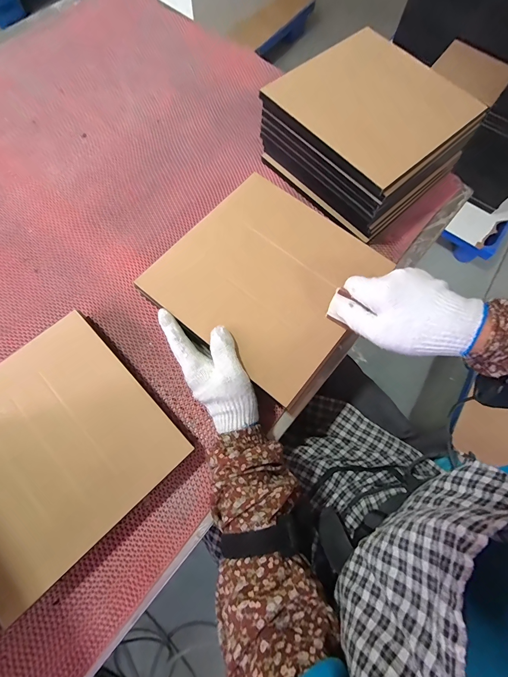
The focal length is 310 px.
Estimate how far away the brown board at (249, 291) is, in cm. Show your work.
Endpoints: (198, 222), (343, 338)
Actual span ≈ 23.9 cm
Span in the image = √((343 - 198)² + (338 - 222)²) = 186 px
Depth = focal length · actual span / span in the image = 310 · 23.9 / 186 = 39.8 cm
